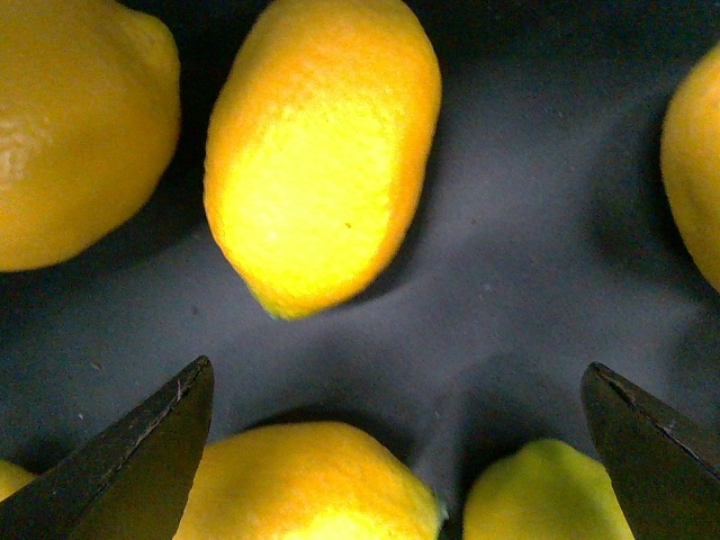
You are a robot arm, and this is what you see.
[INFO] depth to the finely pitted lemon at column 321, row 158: 0.10 m
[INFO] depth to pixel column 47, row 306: 0.16 m
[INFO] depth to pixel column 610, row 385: 0.09 m
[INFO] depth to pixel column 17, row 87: 0.09 m
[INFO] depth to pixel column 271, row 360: 0.15 m
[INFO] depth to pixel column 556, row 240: 0.14 m
